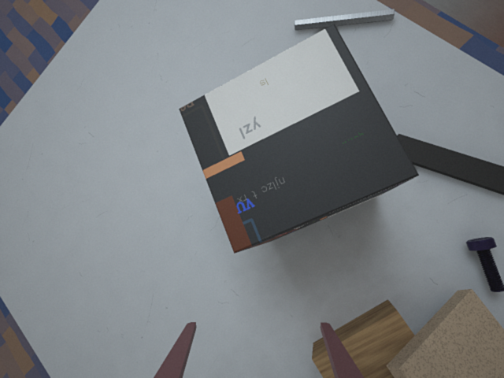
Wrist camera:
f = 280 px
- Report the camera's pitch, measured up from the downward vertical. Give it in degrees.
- 16 degrees.
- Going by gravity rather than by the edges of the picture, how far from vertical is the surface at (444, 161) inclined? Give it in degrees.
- 90 degrees.
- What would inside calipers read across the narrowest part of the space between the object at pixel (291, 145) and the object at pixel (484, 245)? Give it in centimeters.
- 6 cm.
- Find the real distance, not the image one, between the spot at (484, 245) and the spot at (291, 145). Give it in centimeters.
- 15 cm.
